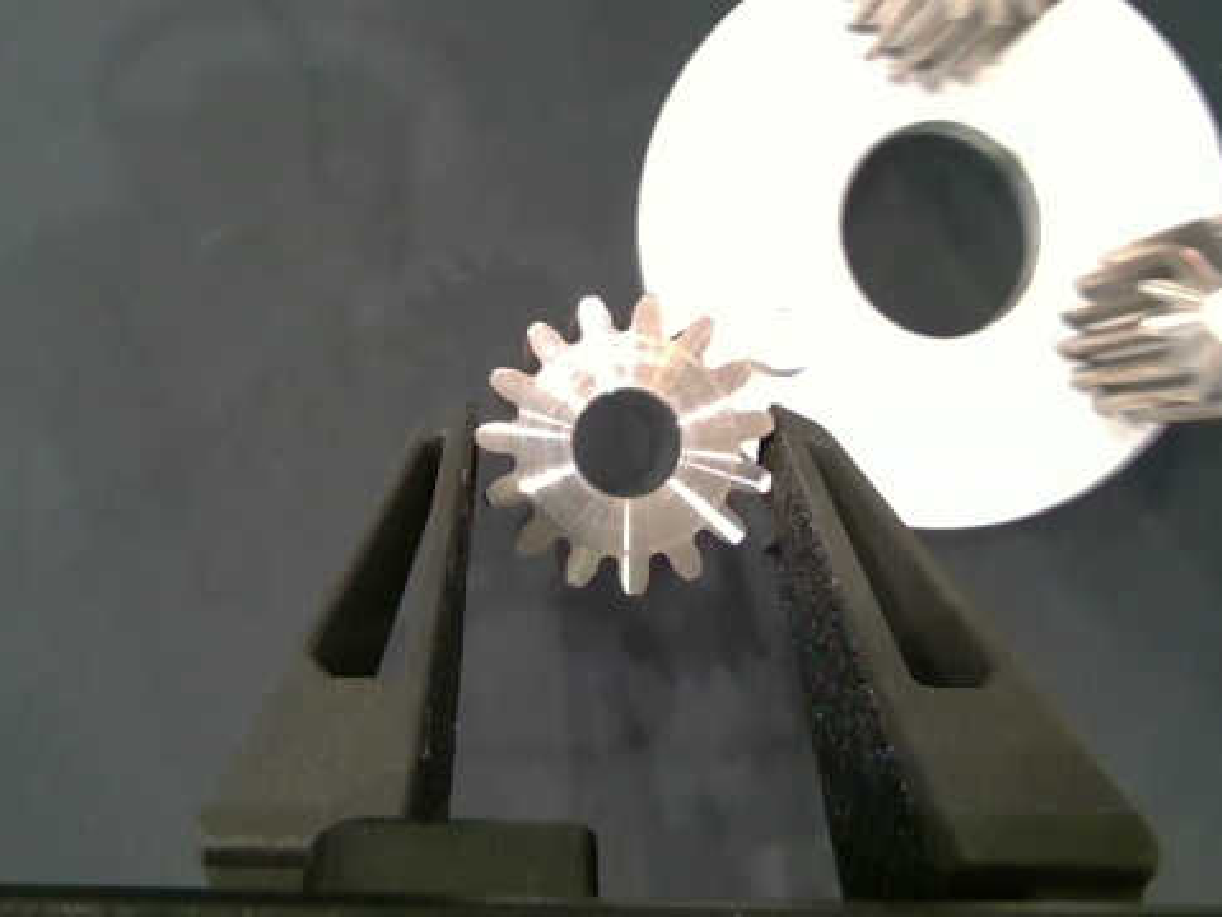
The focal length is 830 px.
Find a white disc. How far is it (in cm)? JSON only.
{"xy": [958, 416], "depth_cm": 19.1}
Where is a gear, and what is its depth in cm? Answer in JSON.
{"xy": [635, 365], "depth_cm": 11.3}
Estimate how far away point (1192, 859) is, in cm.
20.2
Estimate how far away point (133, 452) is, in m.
0.191
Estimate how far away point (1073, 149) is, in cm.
19.2
